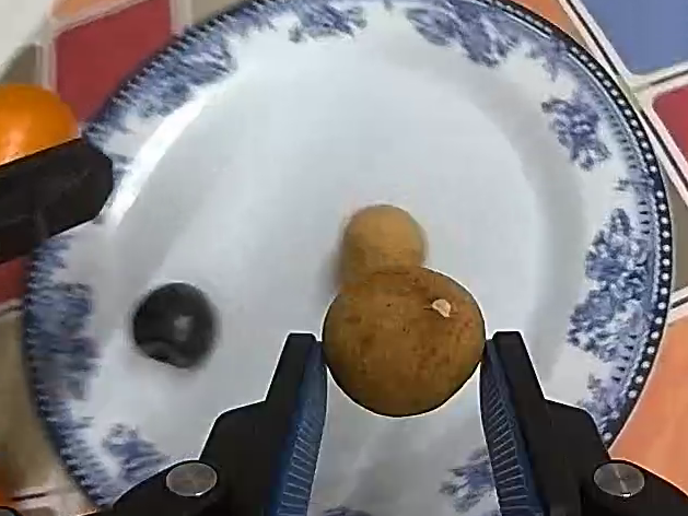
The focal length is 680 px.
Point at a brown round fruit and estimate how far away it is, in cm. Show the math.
Pixel: (401, 335)
Edge pixels: (349, 394), (453, 280)
Span in the image = √((453 - 349)² + (394 - 280)²) = 154 px
Actual span ≈ 2.6 cm
Depth = focal length × actual span / span in the image = 680 × 2.6 / 154 = 11.5 cm
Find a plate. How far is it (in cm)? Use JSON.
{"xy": [316, 103], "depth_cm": 24.4}
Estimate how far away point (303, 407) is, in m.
0.09
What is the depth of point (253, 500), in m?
0.07
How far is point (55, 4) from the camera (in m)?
0.32
